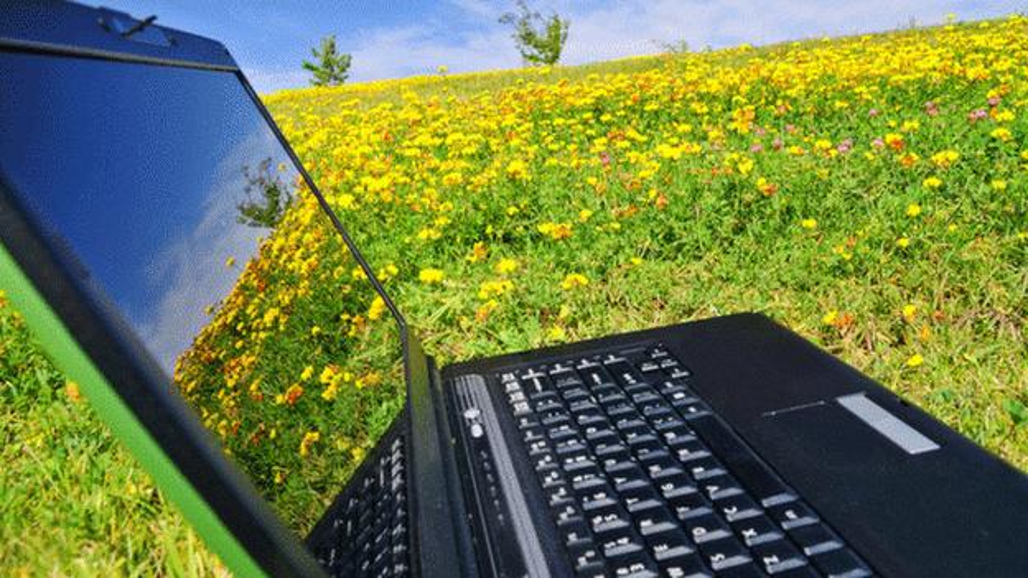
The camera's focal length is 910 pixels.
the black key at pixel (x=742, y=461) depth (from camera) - 18.8 inches
